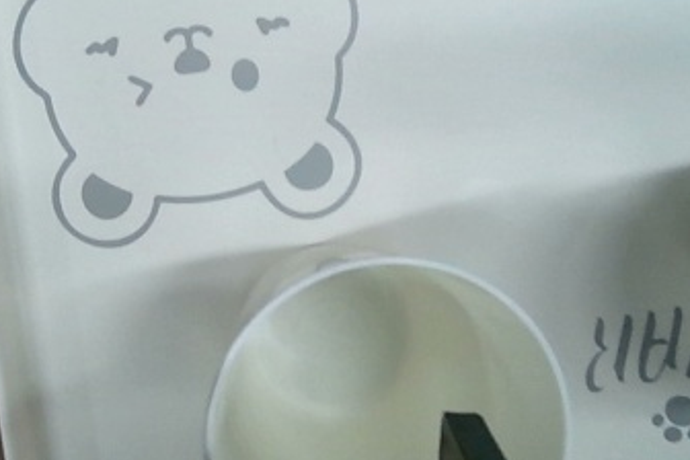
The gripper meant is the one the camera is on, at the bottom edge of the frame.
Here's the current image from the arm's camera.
the cup @ (360, 346) distance (gripper tips) (cm): 9.2
the cream rectangular bear-print tray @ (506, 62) side relative to gripper (left/right): right
gripper advance needed to reach the cream rectangular bear-print tray (cm): 8.9
